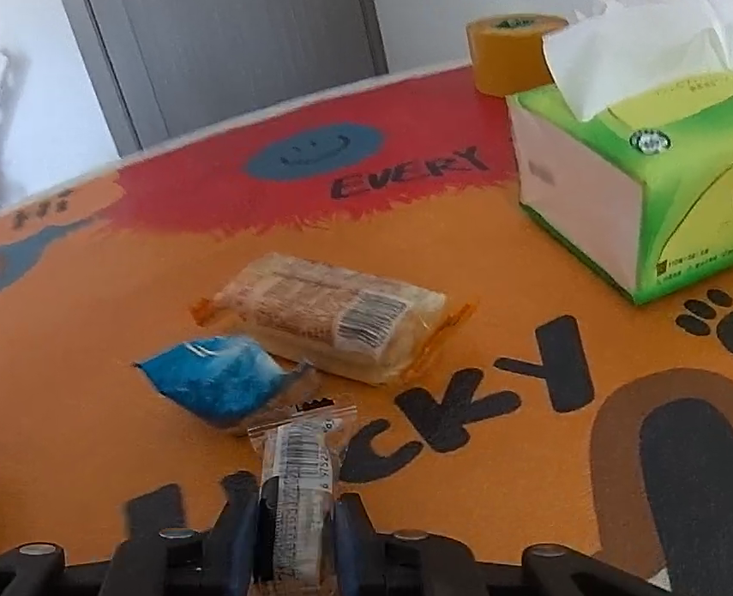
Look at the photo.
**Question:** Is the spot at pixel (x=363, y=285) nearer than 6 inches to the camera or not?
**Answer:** No

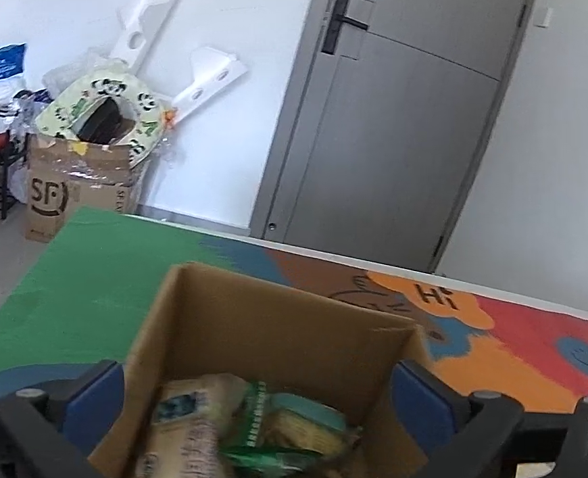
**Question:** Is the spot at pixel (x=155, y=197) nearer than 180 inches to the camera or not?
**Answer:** Yes

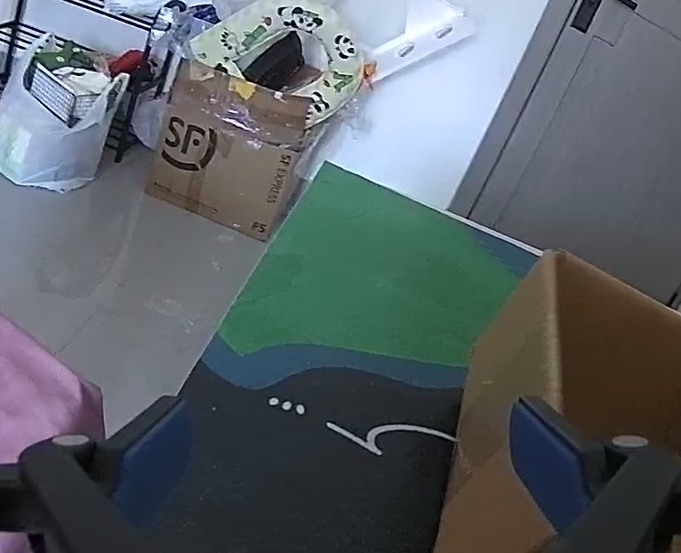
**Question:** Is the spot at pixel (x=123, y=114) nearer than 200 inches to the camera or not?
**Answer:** Yes

